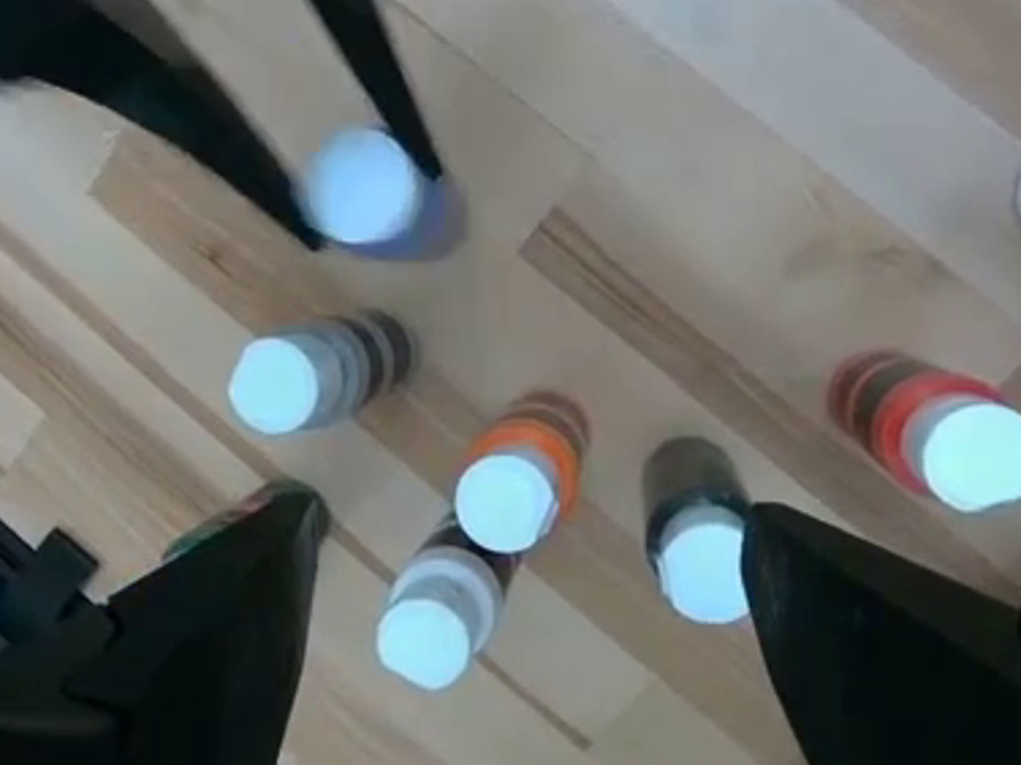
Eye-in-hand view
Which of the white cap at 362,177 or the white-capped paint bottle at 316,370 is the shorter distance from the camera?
the white cap
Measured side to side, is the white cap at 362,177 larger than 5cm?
no
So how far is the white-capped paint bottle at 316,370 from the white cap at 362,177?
6.0cm
